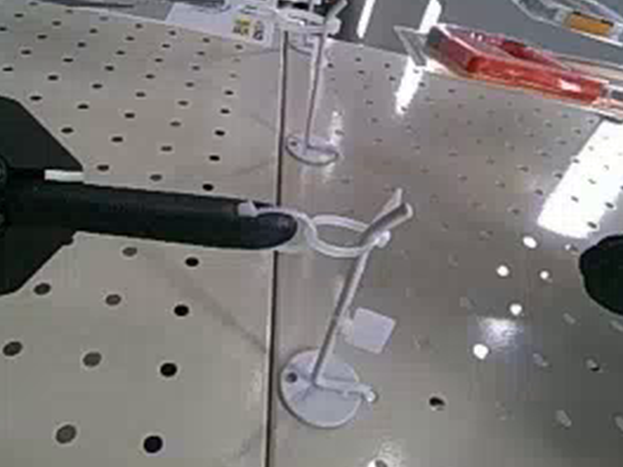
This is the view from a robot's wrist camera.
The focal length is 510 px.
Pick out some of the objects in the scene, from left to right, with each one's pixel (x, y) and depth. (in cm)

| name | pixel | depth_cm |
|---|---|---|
| white plastic display hook | [307, 147] | 33.7 |
| white plastic display hook | [322, 390] | 20.2 |
| red plastic package | [510, 62] | 27.8 |

